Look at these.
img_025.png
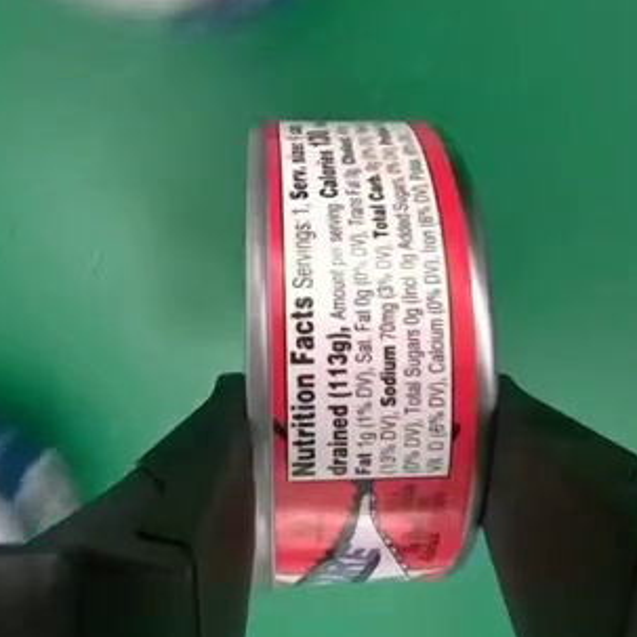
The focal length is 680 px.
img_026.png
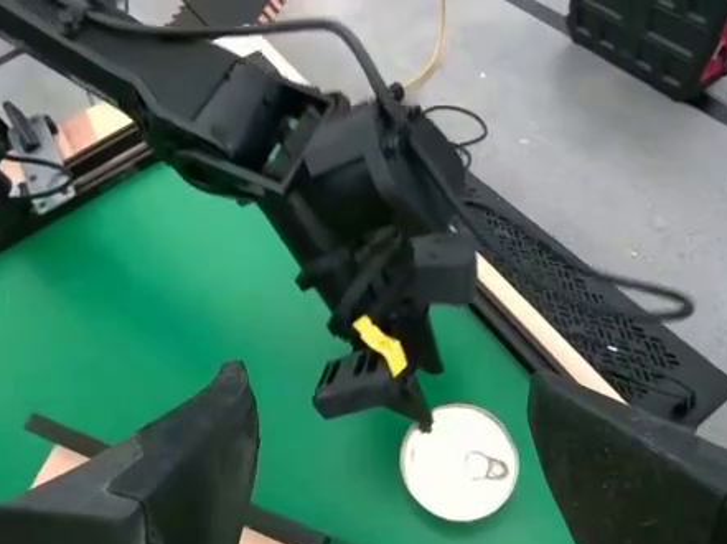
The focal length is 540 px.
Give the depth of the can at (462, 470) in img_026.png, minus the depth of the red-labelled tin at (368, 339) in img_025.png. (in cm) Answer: 30.4 cm
